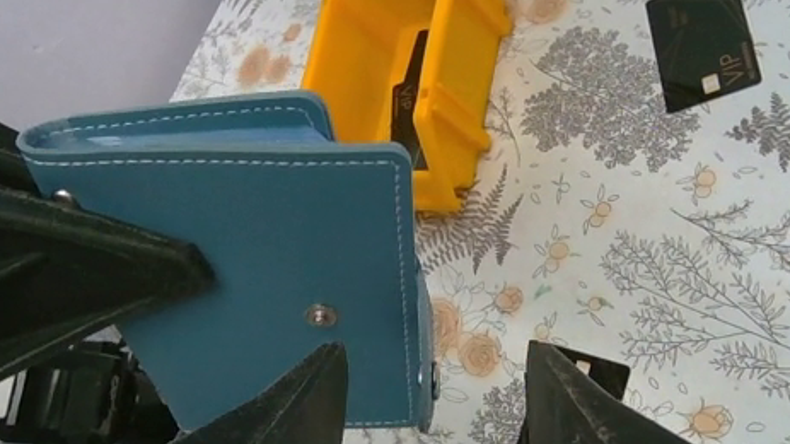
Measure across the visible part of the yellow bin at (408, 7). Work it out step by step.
True size ≈ 13.0 cm
Edges: (313, 42), (491, 76)
Apparent size = √((491 − 313)² + (76 − 42)²) = 181 px
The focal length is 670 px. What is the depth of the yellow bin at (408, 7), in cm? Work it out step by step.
Distance = focal length × true size / apparent size = 670 × 13.0 / 181 = 48.1 cm
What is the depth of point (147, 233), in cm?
15.7
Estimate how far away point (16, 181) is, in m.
0.158
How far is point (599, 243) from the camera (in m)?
0.401
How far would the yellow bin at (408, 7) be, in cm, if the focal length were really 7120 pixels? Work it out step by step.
Distance = focal length × true size / apparent size = 7120 × 13.0 / 181 = 511.4 cm
